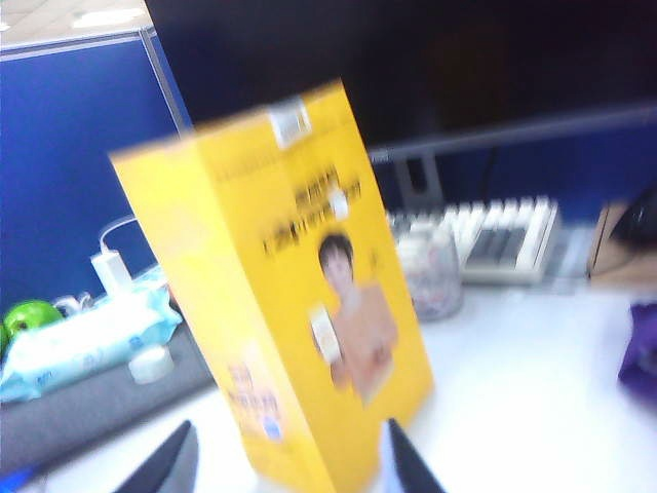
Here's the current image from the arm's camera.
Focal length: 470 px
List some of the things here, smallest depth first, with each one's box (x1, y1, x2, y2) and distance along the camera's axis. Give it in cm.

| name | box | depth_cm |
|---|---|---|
| yellow box | [113, 83, 432, 493] | 28.3 |
| clear glass jar | [391, 217, 462, 321] | 51.9 |
| black monitor | [147, 0, 657, 146] | 53.2 |
| white round cap | [128, 345, 175, 384] | 54.2 |
| white keyboard | [389, 197, 559, 283] | 56.9 |
| light blue tissue pack | [0, 276, 182, 402] | 57.4 |
| green toy | [3, 300, 63, 342] | 69.9 |
| white charger | [90, 216, 137, 297] | 79.8 |

